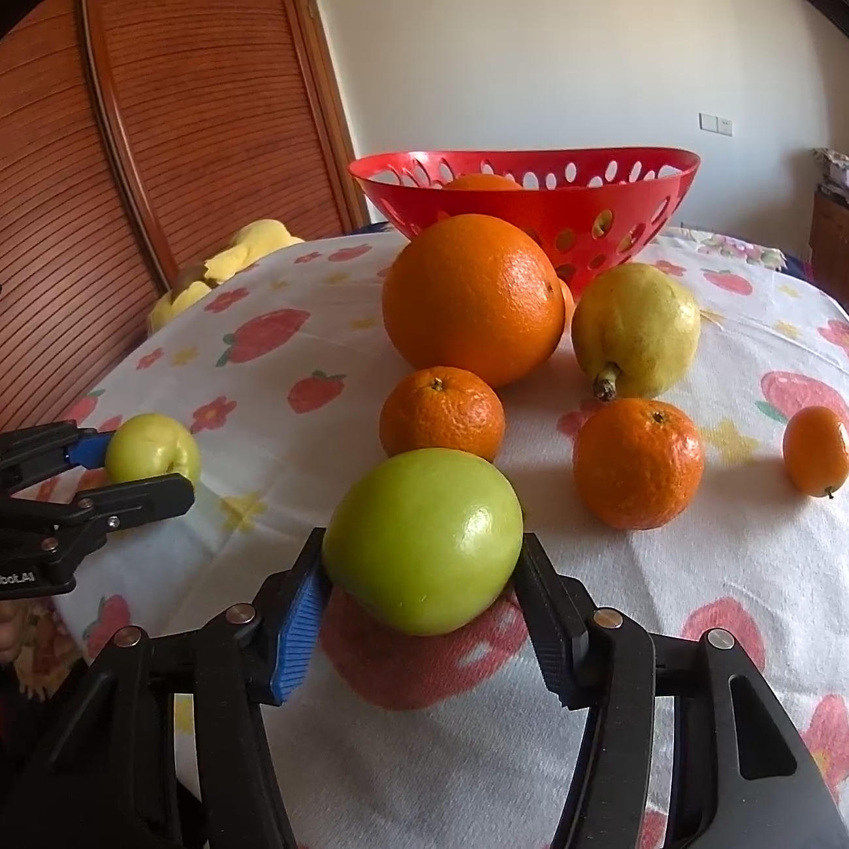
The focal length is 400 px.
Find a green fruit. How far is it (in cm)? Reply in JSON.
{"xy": [424, 537], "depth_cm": 8.7}
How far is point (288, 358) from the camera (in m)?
0.254
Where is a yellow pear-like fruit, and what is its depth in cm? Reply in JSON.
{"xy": [635, 322], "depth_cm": 13.8}
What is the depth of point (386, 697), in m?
0.101
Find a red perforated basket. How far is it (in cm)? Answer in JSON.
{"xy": [595, 208], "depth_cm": 15.7}
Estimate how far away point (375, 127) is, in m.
1.738
